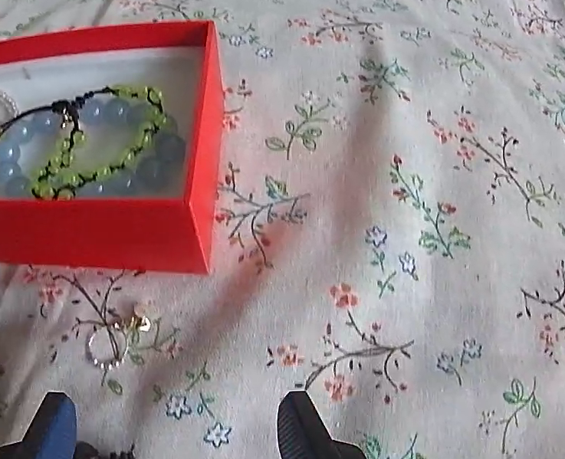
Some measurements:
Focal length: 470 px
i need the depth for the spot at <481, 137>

About 24.2 centimetres.

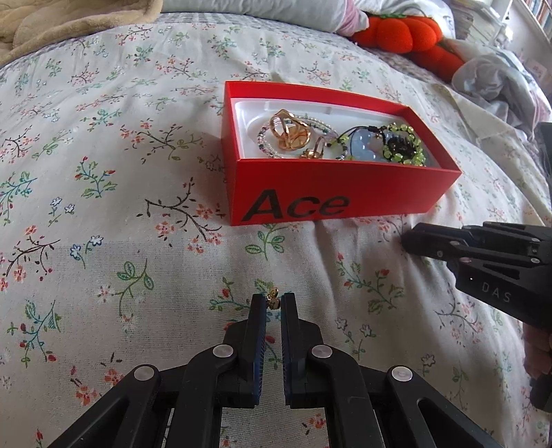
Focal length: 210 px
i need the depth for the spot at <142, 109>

About 20.9 centimetres.

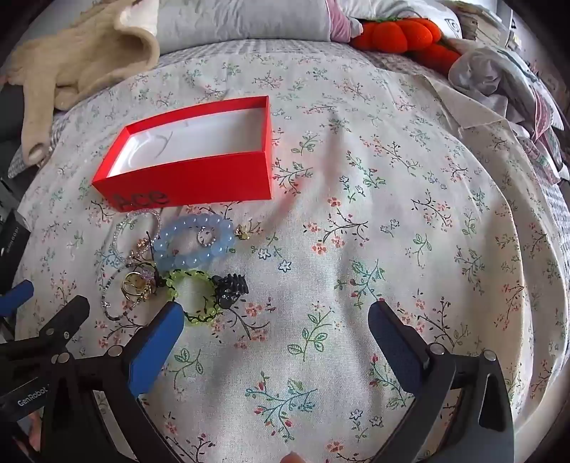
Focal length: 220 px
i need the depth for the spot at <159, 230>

About 19.1 centimetres.

